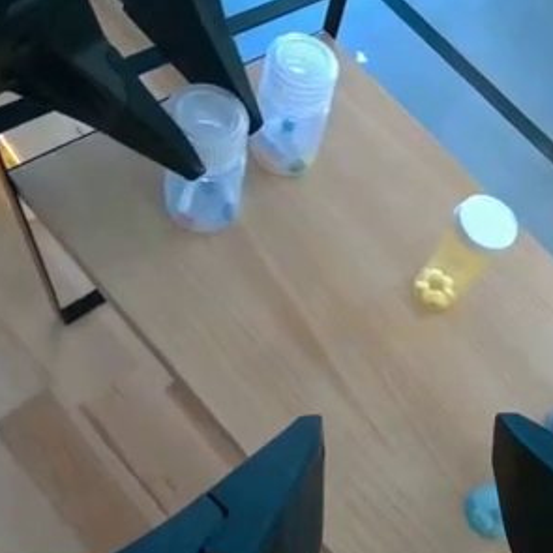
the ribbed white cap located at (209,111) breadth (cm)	2.5
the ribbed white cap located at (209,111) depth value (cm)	23.9
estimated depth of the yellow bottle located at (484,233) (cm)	25.2
